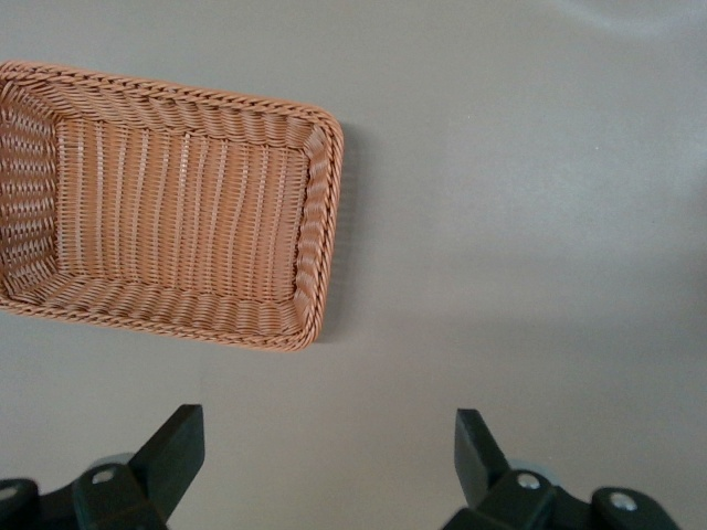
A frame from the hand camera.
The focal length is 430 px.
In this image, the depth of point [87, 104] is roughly 17 inches.
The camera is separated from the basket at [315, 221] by 17 inches.
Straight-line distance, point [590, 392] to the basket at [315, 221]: 15 inches.
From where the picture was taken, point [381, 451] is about 21 inches away.
